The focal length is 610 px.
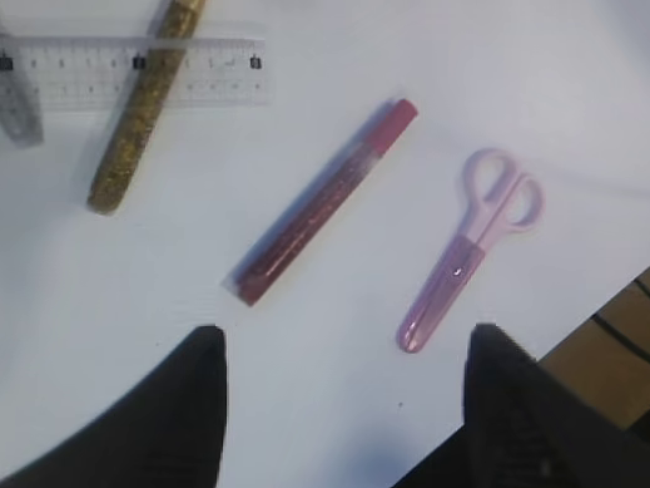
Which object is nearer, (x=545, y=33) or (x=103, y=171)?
(x=103, y=171)

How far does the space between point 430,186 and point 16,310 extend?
7.99 inches

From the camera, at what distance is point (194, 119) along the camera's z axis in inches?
11.09

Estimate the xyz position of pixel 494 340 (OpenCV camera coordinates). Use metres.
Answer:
(0.030, 0.017, 0.110)

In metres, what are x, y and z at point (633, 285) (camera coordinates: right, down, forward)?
(0.188, 0.025, 0.378)

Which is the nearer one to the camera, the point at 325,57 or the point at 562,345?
the point at 325,57

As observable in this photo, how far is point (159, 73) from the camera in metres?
0.263

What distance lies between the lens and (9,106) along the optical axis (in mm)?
252

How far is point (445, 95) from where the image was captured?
323 mm

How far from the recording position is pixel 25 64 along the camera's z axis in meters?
0.252

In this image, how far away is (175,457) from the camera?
0.297ft

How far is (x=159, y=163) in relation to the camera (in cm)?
27.9

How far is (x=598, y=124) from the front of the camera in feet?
1.172

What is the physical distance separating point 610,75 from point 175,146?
25.4 cm

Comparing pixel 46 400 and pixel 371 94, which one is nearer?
pixel 46 400

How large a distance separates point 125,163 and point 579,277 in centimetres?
26.1

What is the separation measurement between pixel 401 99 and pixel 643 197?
174 millimetres

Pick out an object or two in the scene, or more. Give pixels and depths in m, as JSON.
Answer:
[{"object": "red glue pen", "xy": [325, 201], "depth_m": 0.297}, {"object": "gold glue pen", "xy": [153, 75], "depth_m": 0.262}]
